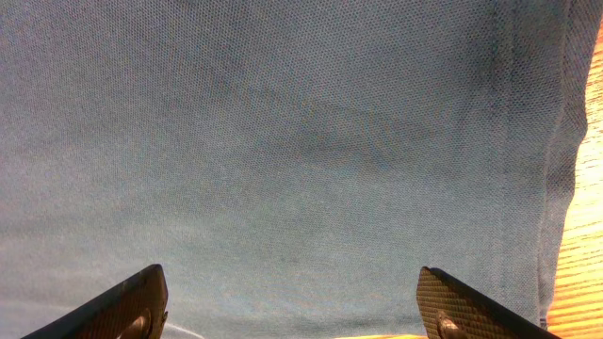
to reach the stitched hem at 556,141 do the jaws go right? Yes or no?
Yes
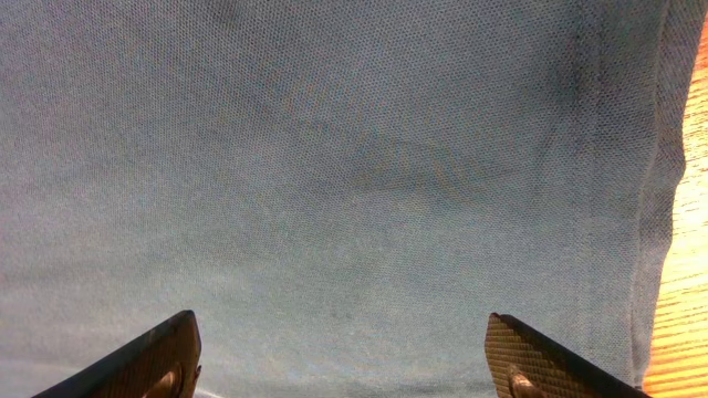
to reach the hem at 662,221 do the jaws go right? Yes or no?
Yes
